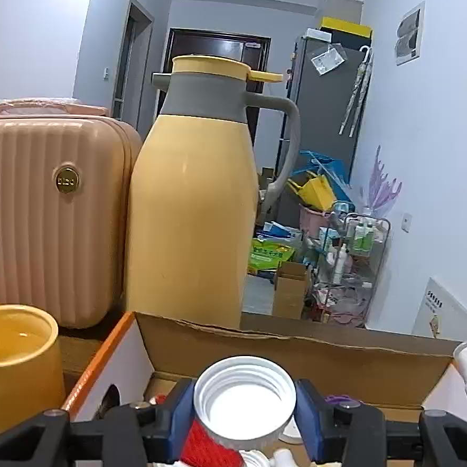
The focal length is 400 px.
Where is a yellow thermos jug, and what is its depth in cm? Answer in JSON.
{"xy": [194, 204], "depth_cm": 36.6}
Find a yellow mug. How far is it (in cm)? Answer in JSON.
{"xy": [4, 367], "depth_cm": 23.7}
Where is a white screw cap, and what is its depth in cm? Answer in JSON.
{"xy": [244, 398], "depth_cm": 14.9}
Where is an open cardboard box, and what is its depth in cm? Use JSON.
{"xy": [301, 346], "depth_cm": 36.0}
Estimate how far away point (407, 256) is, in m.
1.694
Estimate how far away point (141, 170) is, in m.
0.366
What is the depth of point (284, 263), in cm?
233.0
